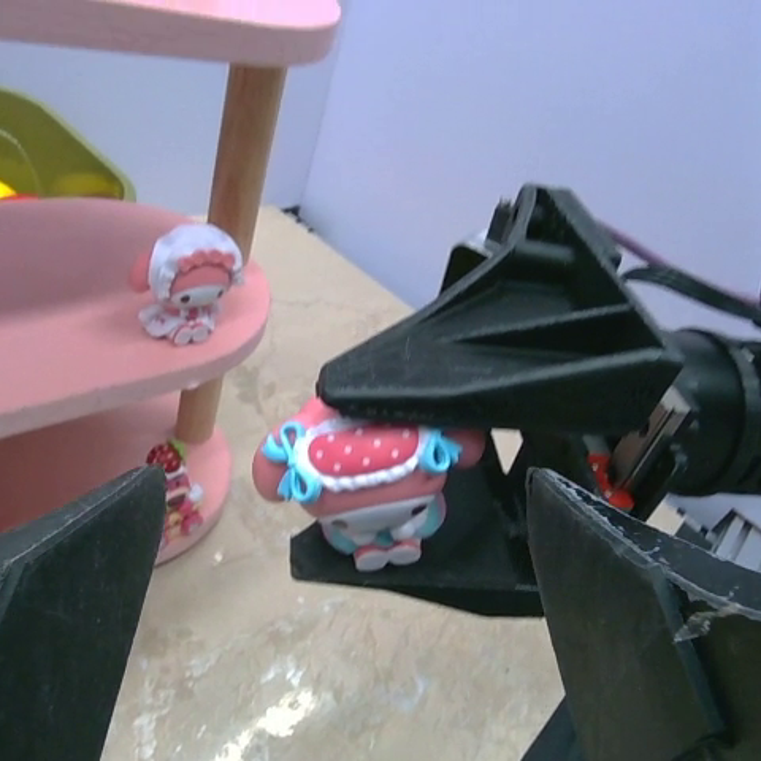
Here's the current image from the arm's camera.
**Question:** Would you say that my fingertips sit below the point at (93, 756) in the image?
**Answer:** no

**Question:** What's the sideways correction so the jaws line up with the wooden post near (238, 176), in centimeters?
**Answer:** 7.1 to the left

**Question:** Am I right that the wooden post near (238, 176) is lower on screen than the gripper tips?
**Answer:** no

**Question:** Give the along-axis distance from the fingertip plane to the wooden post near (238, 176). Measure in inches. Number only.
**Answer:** 9.8

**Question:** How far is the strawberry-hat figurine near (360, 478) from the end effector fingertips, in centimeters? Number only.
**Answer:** 0.8

